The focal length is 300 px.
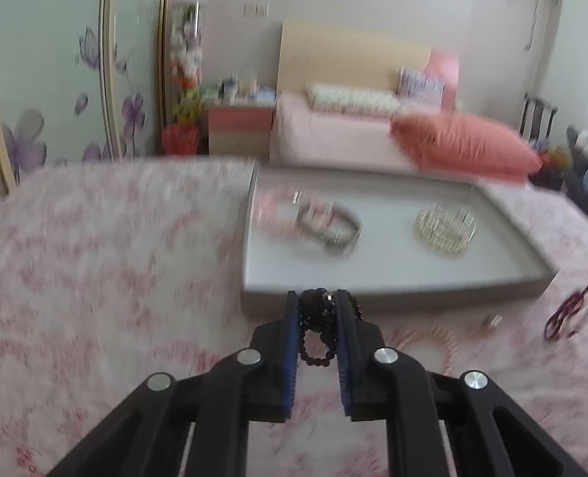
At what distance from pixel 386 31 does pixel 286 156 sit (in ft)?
4.976

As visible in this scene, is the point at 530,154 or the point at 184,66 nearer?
the point at 530,154

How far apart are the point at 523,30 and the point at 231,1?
272.6 centimetres

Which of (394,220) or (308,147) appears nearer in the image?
(394,220)

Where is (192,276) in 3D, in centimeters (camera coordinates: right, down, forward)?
(-8.9, 3.3, 24.6)

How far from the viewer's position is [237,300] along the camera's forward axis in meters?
0.231

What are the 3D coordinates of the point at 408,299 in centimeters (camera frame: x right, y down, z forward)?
(8.9, 4.8, 21.5)

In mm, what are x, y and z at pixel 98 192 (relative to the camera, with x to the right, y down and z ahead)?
(-270, -60, 336)

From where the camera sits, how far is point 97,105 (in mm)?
1085

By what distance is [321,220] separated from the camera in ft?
1.016

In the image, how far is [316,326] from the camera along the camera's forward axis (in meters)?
0.114

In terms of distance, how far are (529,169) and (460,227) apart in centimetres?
129.1

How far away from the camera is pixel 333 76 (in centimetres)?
193.9

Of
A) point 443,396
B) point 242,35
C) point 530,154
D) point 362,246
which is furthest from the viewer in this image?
point 242,35

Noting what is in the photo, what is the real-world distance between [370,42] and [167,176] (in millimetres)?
2106

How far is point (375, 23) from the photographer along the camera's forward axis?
1.742 metres

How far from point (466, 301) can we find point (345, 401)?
0.701 feet

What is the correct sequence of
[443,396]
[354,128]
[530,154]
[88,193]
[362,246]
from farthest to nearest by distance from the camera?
1. [354,128]
2. [530,154]
3. [88,193]
4. [362,246]
5. [443,396]

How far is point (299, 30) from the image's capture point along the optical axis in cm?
171.8

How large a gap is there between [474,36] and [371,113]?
1454mm

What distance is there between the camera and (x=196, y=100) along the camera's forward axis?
1.798 m

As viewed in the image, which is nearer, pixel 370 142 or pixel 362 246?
pixel 362 246

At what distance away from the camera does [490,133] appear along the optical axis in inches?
44.13
